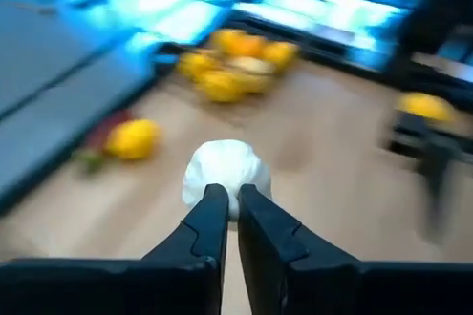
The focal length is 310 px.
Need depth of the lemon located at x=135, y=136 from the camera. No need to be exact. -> 42 centimeters
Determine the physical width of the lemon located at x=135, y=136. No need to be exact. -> 7 centimeters
